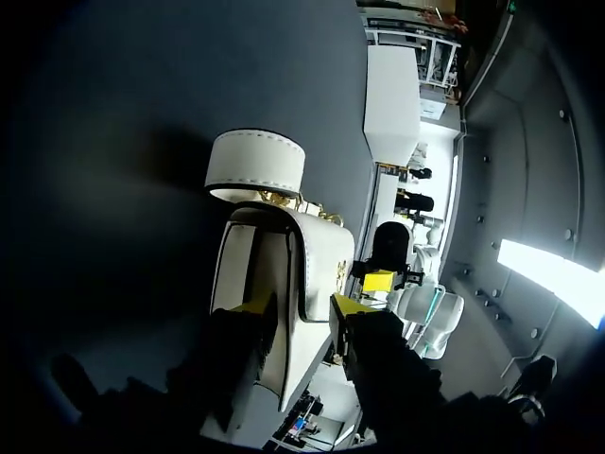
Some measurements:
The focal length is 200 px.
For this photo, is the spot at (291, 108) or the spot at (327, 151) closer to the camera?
The spot at (291, 108) is nearer.

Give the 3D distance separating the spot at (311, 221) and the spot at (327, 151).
18 cm or so.

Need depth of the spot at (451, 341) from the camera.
328 cm or so.

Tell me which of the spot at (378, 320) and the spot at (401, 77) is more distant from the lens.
The spot at (401, 77) lies farther out.

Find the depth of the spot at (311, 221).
Depth: 12 cm.

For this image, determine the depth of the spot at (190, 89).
About 7 cm from the camera.

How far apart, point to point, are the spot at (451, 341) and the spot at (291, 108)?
I get 570 cm.

